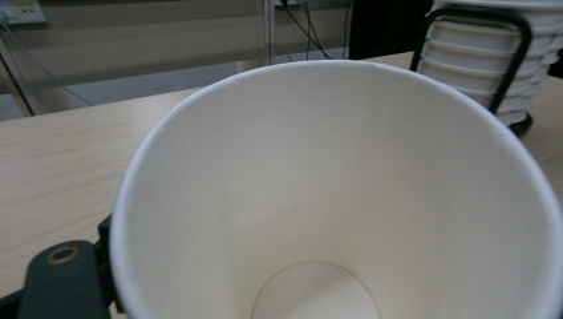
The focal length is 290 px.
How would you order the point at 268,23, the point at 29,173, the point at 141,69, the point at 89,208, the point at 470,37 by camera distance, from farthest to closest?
the point at 268,23, the point at 141,69, the point at 29,173, the point at 89,208, the point at 470,37

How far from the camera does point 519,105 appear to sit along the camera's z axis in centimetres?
22.0

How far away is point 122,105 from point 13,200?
18.4cm

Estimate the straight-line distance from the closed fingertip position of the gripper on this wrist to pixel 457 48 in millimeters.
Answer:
173

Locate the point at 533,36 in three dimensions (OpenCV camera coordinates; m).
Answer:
(0.158, -0.077, 0.179)

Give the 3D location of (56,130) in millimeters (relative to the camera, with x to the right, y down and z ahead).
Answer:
(-256, -33, 325)

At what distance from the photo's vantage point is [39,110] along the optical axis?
52.45 inches

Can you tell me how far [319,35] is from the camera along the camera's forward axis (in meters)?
1.745

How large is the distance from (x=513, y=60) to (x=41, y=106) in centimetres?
173.5

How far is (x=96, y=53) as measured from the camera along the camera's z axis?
1.334 meters

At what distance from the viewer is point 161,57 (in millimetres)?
1456

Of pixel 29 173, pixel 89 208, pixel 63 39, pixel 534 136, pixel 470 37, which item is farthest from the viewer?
pixel 63 39

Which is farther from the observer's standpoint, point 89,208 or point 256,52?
point 256,52

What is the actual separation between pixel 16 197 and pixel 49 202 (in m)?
0.031

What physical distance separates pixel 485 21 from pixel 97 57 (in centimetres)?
157.5

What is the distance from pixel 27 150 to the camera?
0.292 metres

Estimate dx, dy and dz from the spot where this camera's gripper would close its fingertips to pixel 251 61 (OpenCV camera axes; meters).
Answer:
(-0.183, -0.575, 1.552)

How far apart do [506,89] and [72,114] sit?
0.450 meters

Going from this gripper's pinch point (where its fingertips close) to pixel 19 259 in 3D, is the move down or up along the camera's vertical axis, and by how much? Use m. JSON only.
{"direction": "down", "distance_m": 0.057}

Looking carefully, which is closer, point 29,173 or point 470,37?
point 470,37

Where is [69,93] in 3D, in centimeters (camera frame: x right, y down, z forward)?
(-102.0, -31.9, 137.6)

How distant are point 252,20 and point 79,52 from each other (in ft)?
2.781

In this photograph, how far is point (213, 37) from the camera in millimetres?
1510

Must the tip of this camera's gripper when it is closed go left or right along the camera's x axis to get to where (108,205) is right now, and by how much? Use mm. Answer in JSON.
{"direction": "left", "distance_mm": 146}

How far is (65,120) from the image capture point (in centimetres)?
34.8

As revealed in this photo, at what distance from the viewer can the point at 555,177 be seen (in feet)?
0.819
